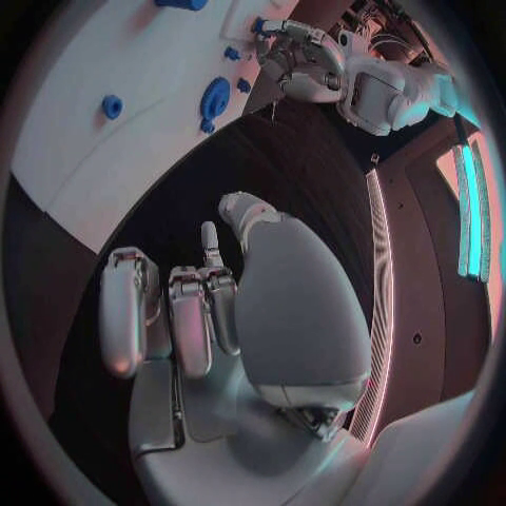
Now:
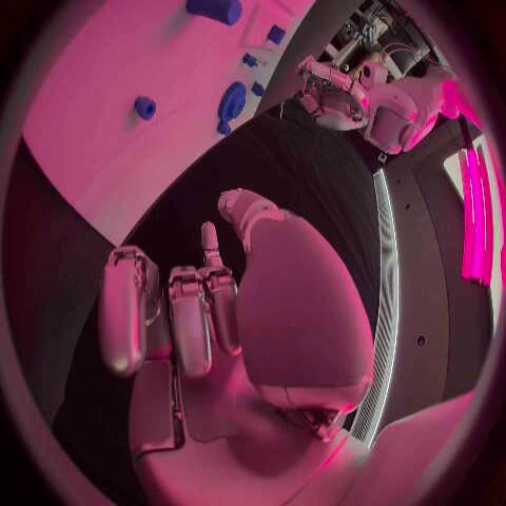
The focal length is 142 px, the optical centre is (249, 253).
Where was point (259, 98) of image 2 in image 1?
[246, 96]
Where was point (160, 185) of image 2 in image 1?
[139, 187]
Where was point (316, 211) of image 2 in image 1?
[309, 212]
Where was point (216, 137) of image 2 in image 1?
[200, 136]
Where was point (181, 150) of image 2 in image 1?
[161, 150]
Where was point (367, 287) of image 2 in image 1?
[362, 287]
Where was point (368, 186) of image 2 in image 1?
[360, 186]
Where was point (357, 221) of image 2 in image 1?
[351, 222]
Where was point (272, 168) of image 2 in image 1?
[263, 170]
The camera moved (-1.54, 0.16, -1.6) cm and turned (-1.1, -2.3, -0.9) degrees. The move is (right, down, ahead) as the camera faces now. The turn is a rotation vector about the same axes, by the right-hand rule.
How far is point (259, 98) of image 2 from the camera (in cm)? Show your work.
Match in image 1: (246, 96)
Lens distortion: too large to triangulate
Estimated depth ≈ 26.8 cm
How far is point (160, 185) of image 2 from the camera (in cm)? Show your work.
Match in image 1: (139, 187)
Lens distortion: too large to triangulate
Estimated depth ≈ 17.8 cm
